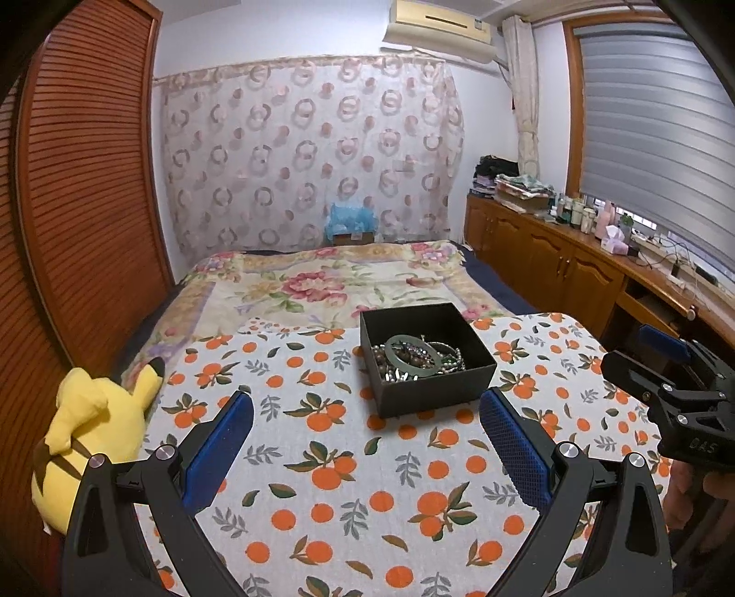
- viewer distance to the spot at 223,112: 1.44 m
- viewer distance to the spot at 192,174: 1.61 m
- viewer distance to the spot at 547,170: 1.61 m
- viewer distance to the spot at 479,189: 2.01 m
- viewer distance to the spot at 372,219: 2.04 m
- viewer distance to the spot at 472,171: 2.03 m
